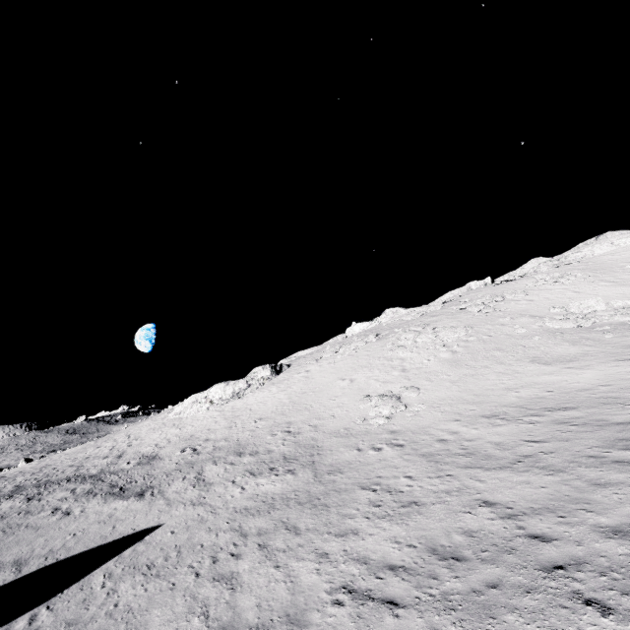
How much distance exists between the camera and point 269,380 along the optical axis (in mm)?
38875

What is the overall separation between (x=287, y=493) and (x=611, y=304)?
32.5 m

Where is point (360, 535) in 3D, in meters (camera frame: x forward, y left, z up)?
(10.17, -1.48, -7.10)

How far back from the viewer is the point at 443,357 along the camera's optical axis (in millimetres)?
26688

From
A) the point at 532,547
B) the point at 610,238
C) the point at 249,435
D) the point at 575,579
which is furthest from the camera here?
the point at 610,238

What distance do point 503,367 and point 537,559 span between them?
1704cm

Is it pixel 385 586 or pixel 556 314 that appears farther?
pixel 556 314

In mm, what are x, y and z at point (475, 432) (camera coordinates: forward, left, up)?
(15375, -7856, -5742)

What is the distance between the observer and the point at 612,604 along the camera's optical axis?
231 inches

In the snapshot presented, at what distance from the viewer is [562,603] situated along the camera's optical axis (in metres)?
6.15

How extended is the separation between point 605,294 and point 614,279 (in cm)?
613

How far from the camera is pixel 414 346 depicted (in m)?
30.6

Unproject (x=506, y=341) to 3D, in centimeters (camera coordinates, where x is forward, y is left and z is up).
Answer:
(2594, -1577, -215)

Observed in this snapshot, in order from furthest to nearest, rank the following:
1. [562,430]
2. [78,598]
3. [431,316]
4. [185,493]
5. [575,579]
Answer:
[431,316]
[185,493]
[562,430]
[78,598]
[575,579]

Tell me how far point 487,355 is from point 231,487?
803 inches

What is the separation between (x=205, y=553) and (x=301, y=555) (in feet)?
12.9

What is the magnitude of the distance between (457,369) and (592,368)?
783cm

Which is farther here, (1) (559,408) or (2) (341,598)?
(1) (559,408)

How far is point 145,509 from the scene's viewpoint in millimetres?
15984

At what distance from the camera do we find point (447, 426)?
662 inches

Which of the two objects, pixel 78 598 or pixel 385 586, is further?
pixel 78 598

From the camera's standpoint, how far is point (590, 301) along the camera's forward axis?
92.2ft

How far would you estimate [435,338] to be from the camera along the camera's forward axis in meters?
30.7
